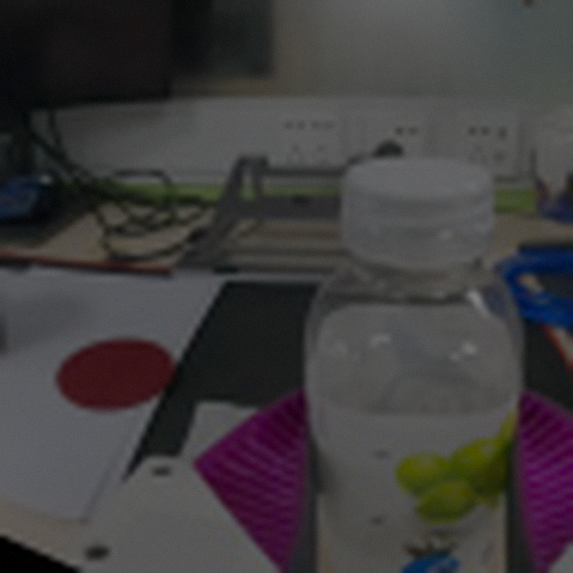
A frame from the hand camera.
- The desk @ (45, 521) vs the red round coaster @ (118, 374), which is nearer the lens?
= desk
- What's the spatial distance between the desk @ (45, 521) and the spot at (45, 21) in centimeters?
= 58.7
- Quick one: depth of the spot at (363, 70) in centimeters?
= 64.5
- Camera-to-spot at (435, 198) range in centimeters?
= 9.7
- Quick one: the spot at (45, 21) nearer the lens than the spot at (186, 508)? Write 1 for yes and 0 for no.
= 0
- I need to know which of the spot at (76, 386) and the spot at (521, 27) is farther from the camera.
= spot at (521, 27)
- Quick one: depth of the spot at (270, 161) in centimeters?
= 69.0
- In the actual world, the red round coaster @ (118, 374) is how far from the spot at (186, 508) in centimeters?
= 27.8
